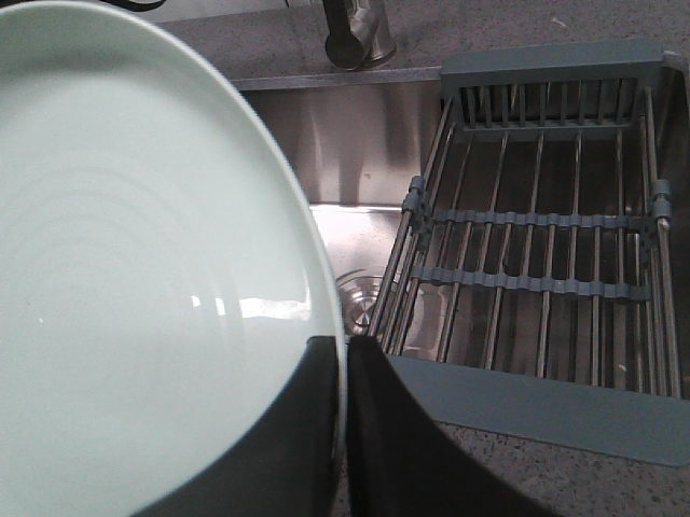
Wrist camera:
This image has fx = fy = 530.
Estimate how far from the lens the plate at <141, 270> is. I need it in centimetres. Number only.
15.3

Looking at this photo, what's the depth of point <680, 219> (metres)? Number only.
0.375

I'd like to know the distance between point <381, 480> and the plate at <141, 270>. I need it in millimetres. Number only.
110

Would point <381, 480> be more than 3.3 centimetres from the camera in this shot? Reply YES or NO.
YES.

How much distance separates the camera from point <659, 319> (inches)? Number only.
13.4

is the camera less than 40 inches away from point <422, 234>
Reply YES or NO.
YES.

